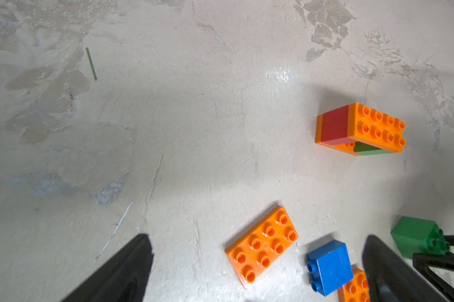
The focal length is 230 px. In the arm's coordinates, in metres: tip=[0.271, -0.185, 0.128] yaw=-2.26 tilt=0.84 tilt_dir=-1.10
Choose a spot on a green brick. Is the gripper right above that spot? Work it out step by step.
Green brick: at (414, 236)
Going straight down, the gripper lands at: (205, 218)
Gap right in the picture: about 0.226 m
Gap up in the picture: about -0.025 m
Picture right, in the arm's axes = (cos(yaw), sin(yaw)) = (cos(-2.26), sin(-2.26)) = (-0.636, -0.772)
Picture up, in the arm's axes = (-sin(yaw), cos(yaw)) = (0.772, -0.636)
Move = gap right * picture right + gap up * picture up = 0.226 * (-0.636, -0.772) + (-0.025) * (0.772, -0.636) = (-0.163, -0.159) m
Goal = tip + move = (0.271, -0.185) + (-0.163, -0.159) = (0.108, -0.344) m
Length of the move = sqrt((-0.163)^2 + (-0.159)^2) = 0.228 m
Lined up (within 0.02 m)? 0.228 >= 0.02, so no
